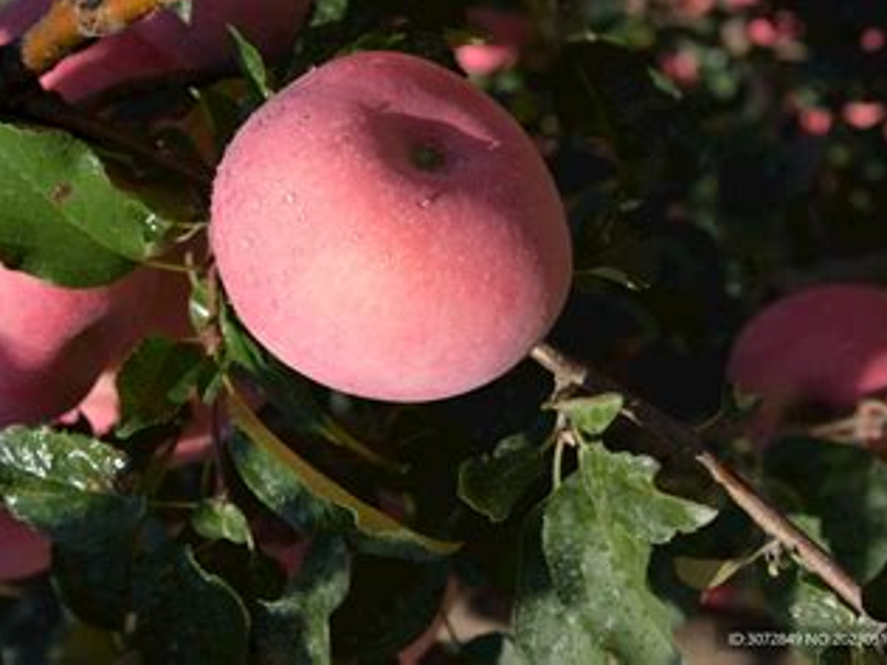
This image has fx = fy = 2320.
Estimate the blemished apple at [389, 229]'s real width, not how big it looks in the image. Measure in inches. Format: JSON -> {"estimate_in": 3.1}
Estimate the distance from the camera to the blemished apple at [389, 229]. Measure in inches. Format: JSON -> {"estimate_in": 19.7}
